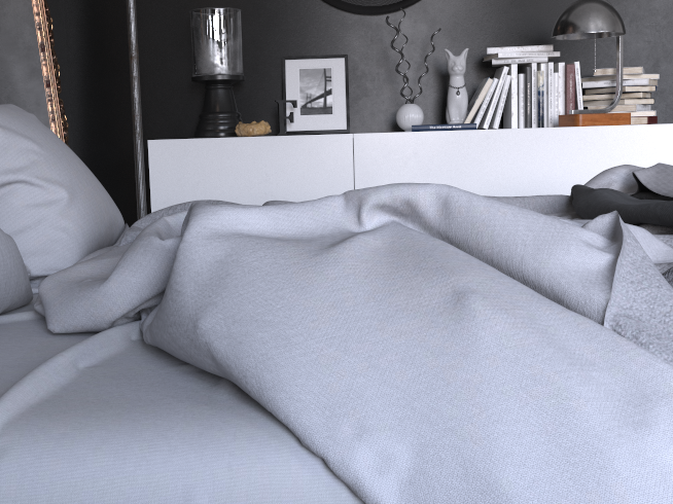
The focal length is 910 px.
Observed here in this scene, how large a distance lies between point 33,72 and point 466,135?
189cm

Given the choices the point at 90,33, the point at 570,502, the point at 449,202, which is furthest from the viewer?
the point at 90,33

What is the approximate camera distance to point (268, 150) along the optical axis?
4088 millimetres

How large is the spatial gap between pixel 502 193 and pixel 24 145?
8.43 ft

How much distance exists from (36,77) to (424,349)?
10.7ft

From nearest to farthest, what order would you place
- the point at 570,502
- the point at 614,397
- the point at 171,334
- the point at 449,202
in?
the point at 570,502 < the point at 614,397 < the point at 171,334 < the point at 449,202

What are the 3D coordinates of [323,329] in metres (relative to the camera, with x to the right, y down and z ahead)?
(-0.01, 0.09, 1.04)

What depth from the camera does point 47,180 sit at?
1.96m

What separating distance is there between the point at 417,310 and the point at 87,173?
134 cm

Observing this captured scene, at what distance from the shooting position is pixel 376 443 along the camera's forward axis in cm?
95

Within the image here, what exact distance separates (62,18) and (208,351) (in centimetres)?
396

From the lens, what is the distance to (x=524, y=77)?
4.36m

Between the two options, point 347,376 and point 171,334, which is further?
point 171,334

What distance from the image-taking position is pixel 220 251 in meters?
1.19

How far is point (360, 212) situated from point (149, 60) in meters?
3.61

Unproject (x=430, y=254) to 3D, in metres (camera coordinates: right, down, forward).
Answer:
(0.12, 0.00, 1.19)

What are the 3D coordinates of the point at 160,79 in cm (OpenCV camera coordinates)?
(-91, -89, 469)

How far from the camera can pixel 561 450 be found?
3.01 feet

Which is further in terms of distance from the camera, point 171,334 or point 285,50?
point 285,50

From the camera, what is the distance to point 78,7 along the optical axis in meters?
4.64

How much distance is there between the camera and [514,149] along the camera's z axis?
4.09m

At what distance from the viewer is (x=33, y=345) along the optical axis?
139 centimetres

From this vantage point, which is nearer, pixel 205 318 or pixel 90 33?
pixel 205 318
